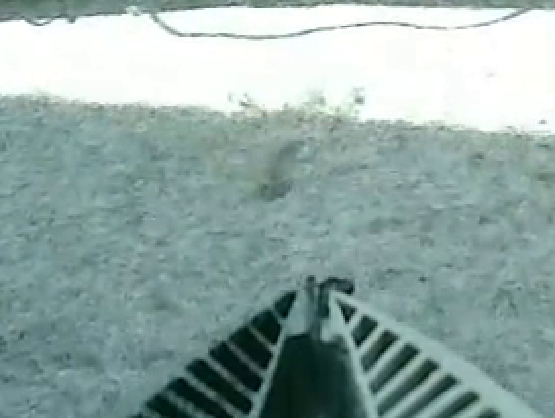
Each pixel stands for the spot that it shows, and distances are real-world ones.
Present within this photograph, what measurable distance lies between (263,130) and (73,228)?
0.071 metres

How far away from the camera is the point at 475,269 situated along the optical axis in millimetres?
255

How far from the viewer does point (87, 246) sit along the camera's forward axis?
0.280 metres

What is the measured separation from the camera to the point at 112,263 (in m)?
0.274

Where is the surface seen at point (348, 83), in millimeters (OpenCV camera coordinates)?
(26, -46, 322)

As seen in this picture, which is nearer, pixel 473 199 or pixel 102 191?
pixel 473 199

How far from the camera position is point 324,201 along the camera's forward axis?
281mm

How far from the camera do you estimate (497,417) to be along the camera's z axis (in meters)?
0.100

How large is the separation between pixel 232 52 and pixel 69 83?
0.203 ft

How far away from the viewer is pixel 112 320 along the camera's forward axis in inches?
10.21

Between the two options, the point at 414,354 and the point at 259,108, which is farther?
the point at 259,108

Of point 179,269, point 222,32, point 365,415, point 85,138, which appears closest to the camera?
point 365,415

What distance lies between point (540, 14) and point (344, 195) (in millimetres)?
124

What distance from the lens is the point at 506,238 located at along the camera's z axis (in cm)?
26.1

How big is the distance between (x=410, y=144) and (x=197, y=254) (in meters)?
0.081

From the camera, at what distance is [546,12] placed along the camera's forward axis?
0.340 m

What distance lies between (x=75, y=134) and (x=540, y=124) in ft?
0.532

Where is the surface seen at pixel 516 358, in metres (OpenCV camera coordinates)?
(0.064, 0.040, 0.234)

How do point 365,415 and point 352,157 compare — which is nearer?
point 365,415

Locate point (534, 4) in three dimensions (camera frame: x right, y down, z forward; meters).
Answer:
(0.103, -0.082, 0.344)

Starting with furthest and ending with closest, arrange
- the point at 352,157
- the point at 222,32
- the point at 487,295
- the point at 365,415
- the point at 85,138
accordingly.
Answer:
the point at 222,32
the point at 85,138
the point at 352,157
the point at 487,295
the point at 365,415

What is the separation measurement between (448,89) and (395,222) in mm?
68

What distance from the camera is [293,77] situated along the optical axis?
0.328 m
